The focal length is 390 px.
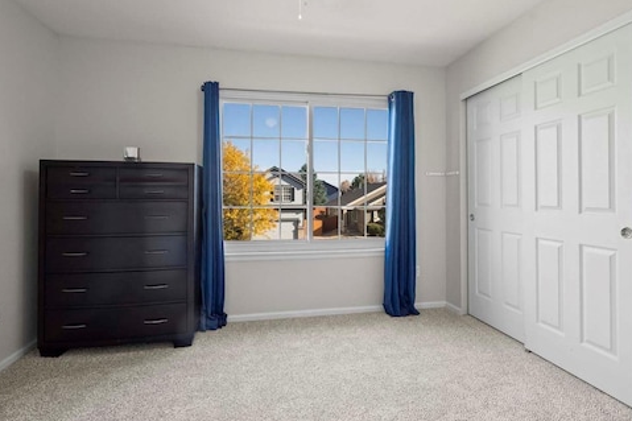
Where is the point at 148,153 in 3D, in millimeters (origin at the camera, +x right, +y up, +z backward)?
(-1477, 506, -3482)

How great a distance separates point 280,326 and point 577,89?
2869mm

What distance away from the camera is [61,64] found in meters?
3.31

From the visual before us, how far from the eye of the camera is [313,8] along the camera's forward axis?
9.07 ft

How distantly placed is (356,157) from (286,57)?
1.18 meters

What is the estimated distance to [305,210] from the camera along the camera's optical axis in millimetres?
3855

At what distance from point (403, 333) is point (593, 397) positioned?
4.50ft

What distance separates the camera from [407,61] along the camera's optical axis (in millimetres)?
3834

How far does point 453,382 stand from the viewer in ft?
8.09

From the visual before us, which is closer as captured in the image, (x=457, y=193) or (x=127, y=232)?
(x=127, y=232)

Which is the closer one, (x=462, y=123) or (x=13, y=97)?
(x=13, y=97)

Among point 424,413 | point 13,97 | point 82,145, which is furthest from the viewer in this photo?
point 82,145

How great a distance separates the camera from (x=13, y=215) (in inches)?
110

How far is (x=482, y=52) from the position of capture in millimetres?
3373

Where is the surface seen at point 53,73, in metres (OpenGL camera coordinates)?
(-2.16, 1.13, -3.23)

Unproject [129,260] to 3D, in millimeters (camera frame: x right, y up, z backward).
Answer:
(-1379, -367, -2965)

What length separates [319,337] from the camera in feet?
10.7

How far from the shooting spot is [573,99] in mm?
2452

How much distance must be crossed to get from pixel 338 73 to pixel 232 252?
78.5 inches

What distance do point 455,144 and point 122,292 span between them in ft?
10.5

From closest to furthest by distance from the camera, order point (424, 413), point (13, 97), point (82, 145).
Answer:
point (424, 413) < point (13, 97) < point (82, 145)

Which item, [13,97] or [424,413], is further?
[13,97]

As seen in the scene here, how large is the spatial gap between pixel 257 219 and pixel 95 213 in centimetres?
137
